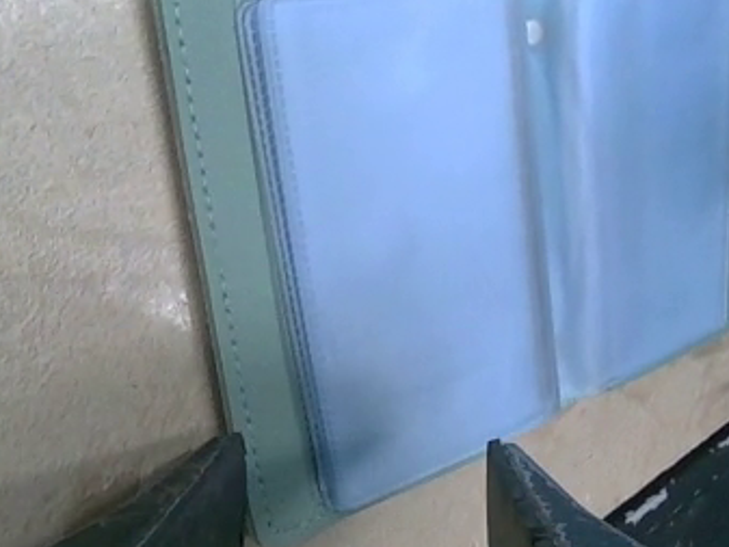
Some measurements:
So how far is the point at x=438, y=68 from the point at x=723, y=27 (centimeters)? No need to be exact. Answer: Looks like 9 cm.
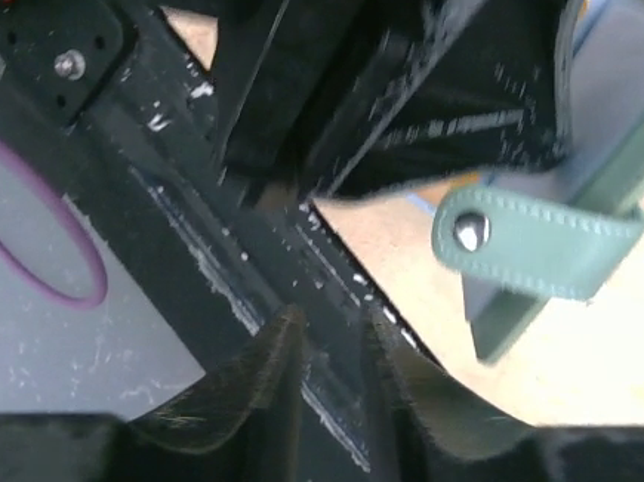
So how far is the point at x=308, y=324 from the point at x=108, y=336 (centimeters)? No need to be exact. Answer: Looks like 13 cm.
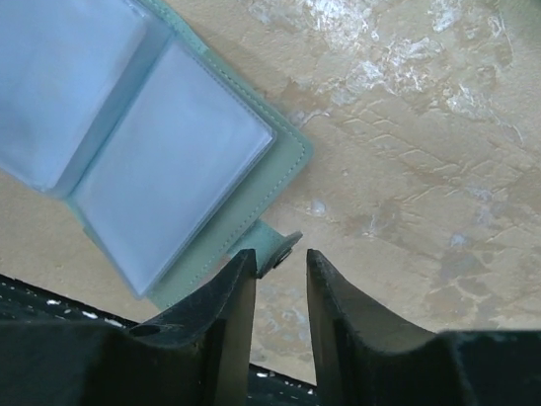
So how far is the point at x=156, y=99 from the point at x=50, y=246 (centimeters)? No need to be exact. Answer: Looks like 10 cm.
